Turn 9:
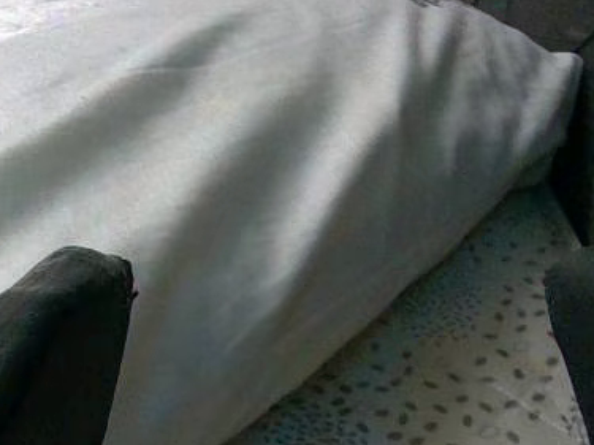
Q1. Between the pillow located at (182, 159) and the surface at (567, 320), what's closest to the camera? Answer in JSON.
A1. {"result": "surface at (567, 320)"}

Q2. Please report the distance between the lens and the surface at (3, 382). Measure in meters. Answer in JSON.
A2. {"result_m": 0.064}

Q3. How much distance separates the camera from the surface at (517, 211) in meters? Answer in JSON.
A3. {"result_m": 0.475}

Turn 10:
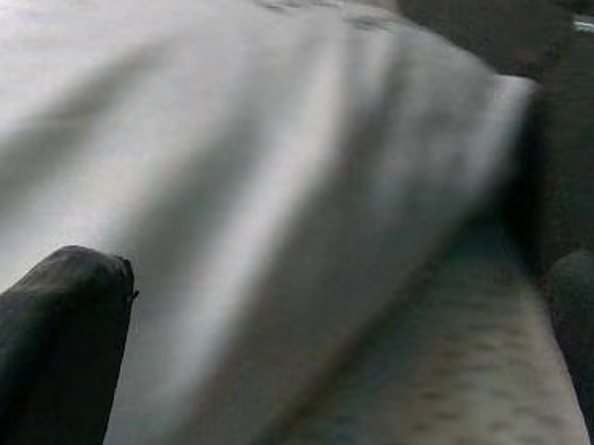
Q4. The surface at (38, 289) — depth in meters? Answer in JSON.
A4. {"result_m": 0.080}

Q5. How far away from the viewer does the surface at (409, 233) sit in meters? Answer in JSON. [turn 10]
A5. {"result_m": 0.317}

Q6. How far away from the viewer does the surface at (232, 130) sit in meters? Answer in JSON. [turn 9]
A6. {"result_m": 0.262}

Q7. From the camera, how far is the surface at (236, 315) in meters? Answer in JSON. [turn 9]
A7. {"result_m": 0.224}

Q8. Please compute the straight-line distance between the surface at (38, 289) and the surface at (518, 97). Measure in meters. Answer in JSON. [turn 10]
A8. {"result_m": 0.401}

